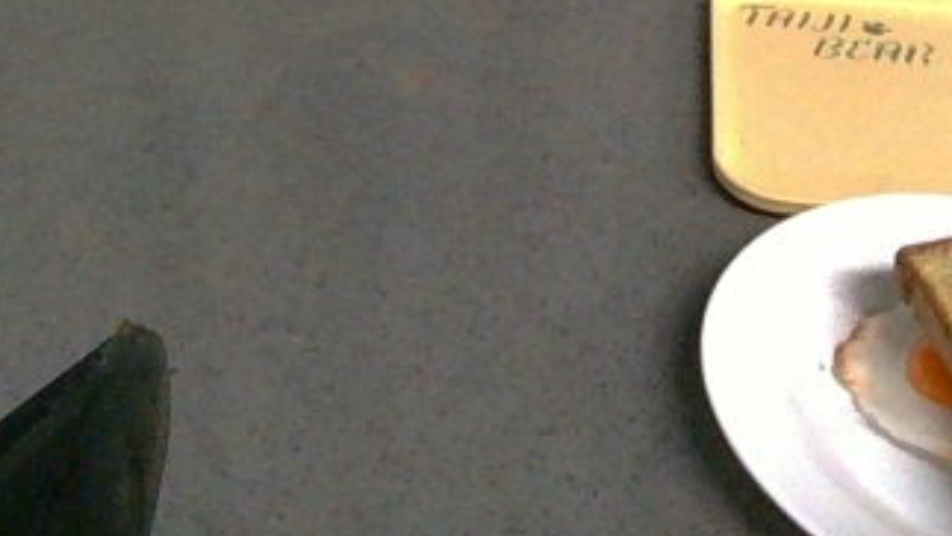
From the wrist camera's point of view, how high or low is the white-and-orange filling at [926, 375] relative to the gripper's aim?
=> 21.3 centimeters down
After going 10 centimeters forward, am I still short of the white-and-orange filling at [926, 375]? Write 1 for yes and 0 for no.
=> 1
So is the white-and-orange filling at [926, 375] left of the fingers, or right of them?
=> right
